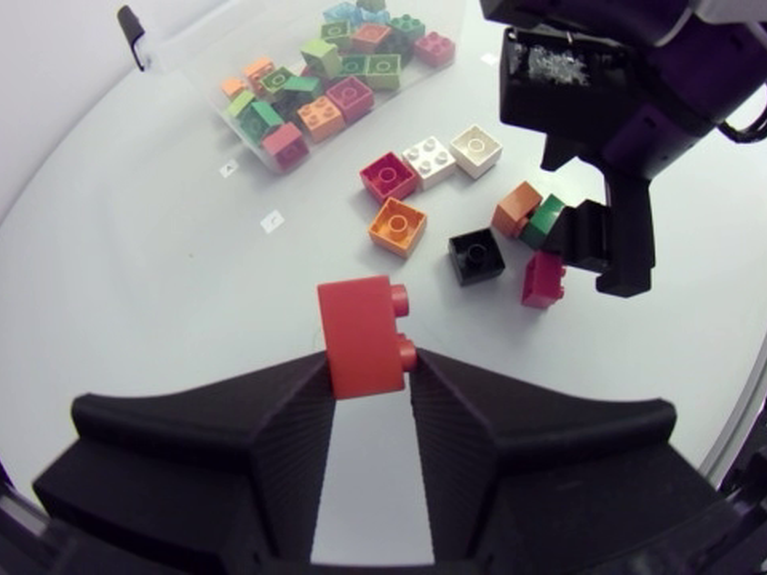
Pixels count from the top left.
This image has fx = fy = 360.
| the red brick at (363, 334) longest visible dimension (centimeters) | 3.1 |
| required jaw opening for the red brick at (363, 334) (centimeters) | 1.9 |
